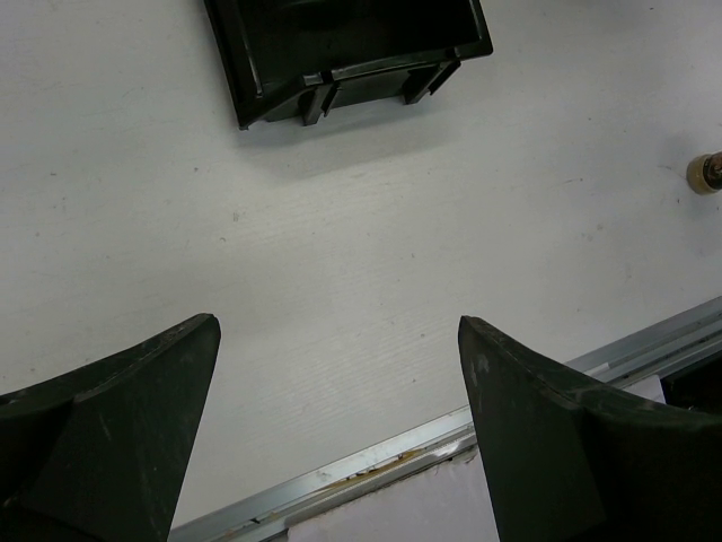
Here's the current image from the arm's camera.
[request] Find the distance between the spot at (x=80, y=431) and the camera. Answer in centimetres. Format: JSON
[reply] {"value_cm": 8}
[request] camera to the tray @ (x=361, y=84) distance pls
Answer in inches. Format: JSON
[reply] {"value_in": 12}
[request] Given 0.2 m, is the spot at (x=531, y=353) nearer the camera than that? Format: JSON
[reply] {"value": true}
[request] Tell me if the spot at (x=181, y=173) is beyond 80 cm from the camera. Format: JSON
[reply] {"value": false}
